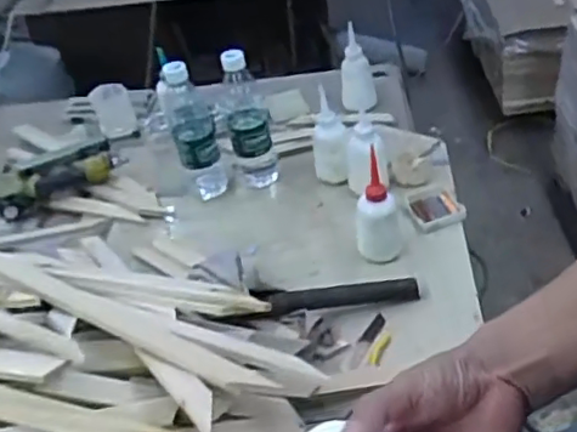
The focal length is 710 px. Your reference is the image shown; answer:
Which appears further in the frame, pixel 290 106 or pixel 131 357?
pixel 290 106

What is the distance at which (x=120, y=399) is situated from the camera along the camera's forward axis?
2.269 feet

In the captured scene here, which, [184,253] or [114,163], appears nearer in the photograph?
[184,253]

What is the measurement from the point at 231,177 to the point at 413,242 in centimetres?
33.5

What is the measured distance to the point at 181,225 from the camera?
1.113 m

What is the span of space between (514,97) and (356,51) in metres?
1.042

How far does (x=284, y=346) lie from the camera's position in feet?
2.682

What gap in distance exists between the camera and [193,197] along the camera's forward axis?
114.8 cm

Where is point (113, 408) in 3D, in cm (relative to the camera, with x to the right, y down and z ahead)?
(-16.0, 17.8, 68.2)

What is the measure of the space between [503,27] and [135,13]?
45.12 inches

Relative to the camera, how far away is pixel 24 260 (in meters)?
0.802

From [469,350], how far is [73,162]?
94.0cm

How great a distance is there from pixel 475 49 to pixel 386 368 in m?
1.617

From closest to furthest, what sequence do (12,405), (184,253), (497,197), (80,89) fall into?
1. (12,405)
2. (184,253)
3. (497,197)
4. (80,89)

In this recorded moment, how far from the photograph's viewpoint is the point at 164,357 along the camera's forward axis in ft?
2.274

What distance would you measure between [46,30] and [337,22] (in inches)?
36.64

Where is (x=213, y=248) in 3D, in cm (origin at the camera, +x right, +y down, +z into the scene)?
(-10.8, 4.7, 105.4)

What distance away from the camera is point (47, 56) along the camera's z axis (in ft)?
9.160

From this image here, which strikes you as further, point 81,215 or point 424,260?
point 81,215

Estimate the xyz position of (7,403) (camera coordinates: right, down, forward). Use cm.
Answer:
(-24.9, 16.8, 67.1)

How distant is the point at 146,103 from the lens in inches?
55.00

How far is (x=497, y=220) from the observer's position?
1886 millimetres

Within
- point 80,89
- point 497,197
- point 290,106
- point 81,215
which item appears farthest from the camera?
point 80,89
